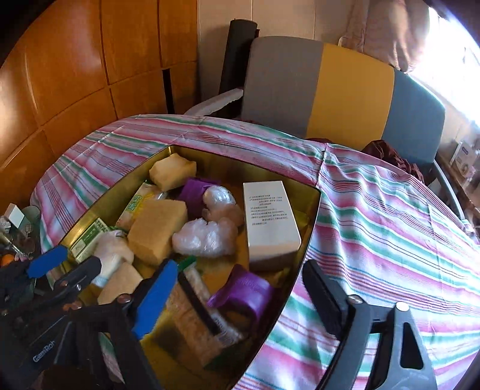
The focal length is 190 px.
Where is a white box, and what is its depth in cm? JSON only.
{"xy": [274, 238], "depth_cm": 16.6}
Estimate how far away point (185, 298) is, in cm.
15.8
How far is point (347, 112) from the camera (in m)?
0.671
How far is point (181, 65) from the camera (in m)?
0.907
